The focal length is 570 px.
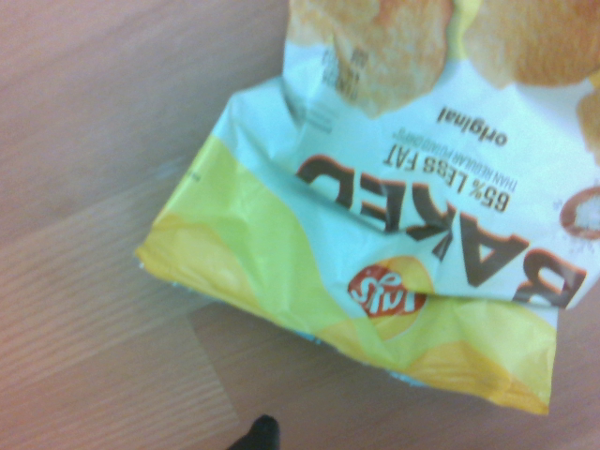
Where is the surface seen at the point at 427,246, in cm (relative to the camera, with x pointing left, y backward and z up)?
(-2.9, -13.1, -0.6)

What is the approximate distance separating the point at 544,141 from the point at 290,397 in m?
0.101

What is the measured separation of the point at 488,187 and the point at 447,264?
2.0cm

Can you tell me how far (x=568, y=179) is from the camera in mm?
128

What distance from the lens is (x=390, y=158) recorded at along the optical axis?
0.127 meters

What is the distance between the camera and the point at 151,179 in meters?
0.159

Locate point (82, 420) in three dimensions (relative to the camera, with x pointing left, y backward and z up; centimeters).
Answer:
(6.5, -17.0, -6.0)

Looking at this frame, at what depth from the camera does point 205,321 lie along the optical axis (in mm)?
166

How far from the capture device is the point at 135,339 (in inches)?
6.55

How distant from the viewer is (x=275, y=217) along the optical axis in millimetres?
129

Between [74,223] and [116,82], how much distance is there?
4.1 cm

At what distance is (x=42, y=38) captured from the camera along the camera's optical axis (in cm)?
15.2

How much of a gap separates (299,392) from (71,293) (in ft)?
0.237

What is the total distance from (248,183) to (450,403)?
3.81 inches

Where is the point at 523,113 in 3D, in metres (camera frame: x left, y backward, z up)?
(-0.049, -0.127, 0.024)

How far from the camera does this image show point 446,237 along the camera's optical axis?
130 mm

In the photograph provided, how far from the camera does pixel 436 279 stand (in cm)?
13.0

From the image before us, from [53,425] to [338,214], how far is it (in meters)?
0.109
